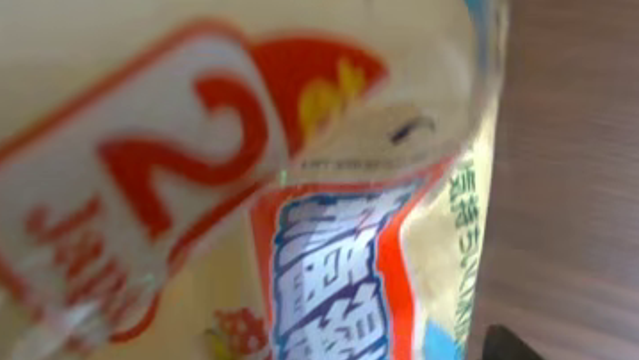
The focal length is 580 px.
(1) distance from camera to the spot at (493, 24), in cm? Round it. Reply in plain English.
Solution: The camera is separated from the spot at (493, 24) by 12 cm.
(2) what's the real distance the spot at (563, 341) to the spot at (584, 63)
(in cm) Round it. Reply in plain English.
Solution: The spot at (584, 63) lies at a distance from the spot at (563, 341) of about 8 cm.
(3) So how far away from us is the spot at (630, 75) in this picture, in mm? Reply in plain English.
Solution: The z-distance from the camera to the spot at (630, 75) is 117 mm.
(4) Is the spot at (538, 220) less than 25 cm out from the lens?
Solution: Yes
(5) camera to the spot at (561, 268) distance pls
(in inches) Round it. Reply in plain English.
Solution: The spot at (561, 268) lies at roughly 6 in from the camera.
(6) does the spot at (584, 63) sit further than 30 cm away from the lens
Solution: No
